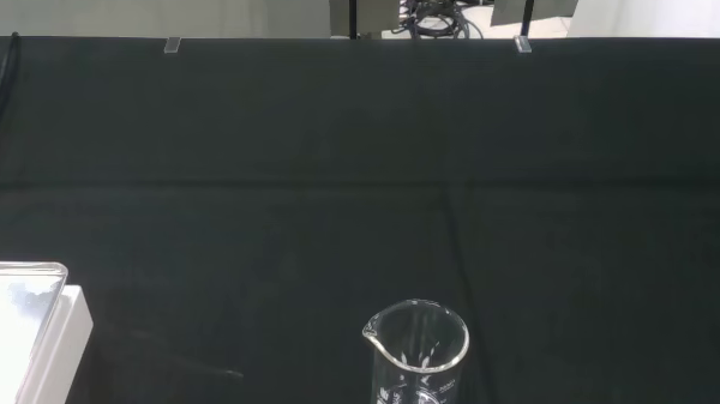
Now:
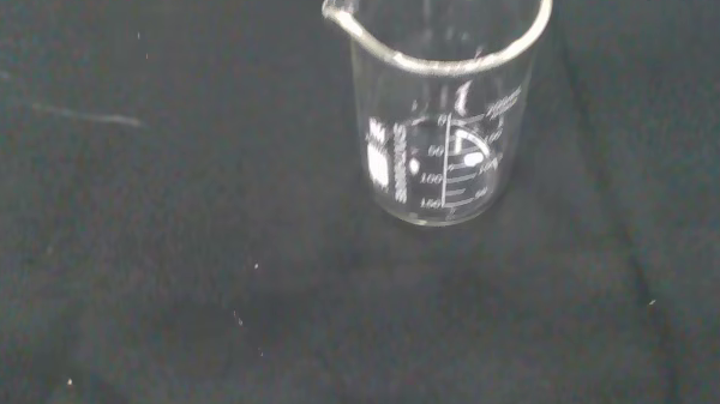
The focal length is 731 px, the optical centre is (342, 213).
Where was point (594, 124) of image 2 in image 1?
[498, 395]
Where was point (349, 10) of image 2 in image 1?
[375, 334]
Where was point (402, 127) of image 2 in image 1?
[397, 393]
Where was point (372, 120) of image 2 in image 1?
[382, 388]
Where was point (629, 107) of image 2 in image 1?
[517, 387]
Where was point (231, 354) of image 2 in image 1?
out of view
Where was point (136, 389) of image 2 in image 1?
out of view
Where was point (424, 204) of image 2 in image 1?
out of view
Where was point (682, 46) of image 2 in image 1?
[548, 354]
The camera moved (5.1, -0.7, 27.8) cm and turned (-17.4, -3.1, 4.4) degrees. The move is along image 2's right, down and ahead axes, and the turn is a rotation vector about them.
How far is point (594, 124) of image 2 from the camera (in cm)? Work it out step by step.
In image 1: (498, 395)
Lens distortion: small
Without the rotation = (498, 395) rotated by (17.4, 3.1, -4.4) degrees = (540, 157)
Disparity in x = 540 − 594 = -54 px
Pixels from centre = 540 − 342 = 198 px
Depth = (focal length × move right − pixels from centre × move ahead) ÷ disparity = (731 × 5.1 − 198 × 27.8) ÷ (-54) = (3728.1 − 5504.4) ÷ (-54) = -1776.3 ÷ (-54) = 32.9 cm
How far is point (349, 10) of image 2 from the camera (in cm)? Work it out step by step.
In image 1: (375, 334)
Lens distortion: small
Without the rotation = (375, 334) rotated by (17.4, 3.1, -4.4) degrees = (415, 106)
Disparity in y = 106 − 10 = 96 px
Pixels from centre = 106 − 213 = -107 px
Depth = (focal length × move down − pixels from centre × move ahead) ÷ disparity = (731 × (-0.7) − (-107) × 27.8) ÷ 96 = (-511.7 − (-2974.6)) ÷ 96 = 2462.9 ÷ 96 = 25.7 cm
